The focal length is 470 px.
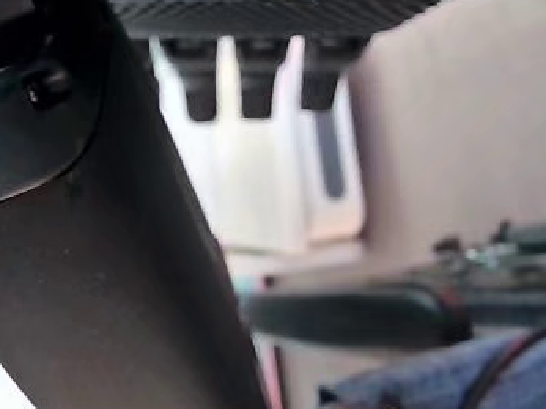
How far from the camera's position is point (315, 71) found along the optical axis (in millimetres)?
158

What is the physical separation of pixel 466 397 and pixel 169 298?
0.189 meters

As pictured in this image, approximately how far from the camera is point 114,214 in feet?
0.199

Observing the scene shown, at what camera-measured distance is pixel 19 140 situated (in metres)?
0.054

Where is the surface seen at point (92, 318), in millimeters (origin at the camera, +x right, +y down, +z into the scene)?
(-26, 16, 65)

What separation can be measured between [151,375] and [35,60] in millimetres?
48

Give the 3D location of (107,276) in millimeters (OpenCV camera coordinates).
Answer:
(-23, 10, 63)

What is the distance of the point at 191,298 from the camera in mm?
70

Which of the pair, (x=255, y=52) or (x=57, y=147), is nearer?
(x=57, y=147)

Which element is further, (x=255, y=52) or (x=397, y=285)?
(x=397, y=285)

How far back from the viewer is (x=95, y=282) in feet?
0.207

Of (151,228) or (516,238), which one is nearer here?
(151,228)

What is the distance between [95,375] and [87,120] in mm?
38

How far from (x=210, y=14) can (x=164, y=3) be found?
12mm

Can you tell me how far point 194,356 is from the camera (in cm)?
7.2

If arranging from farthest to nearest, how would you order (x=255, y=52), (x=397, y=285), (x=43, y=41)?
(x=397, y=285) > (x=255, y=52) > (x=43, y=41)

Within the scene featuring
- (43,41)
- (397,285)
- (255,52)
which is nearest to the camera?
(43,41)

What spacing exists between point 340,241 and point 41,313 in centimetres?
103.4

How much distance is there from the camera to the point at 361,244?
1.172 metres

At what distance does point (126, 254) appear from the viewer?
63 millimetres

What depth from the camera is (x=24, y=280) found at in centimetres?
6.0

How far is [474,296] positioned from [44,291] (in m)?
0.374

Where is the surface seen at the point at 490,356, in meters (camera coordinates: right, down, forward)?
(0.093, 0.066, 0.230)
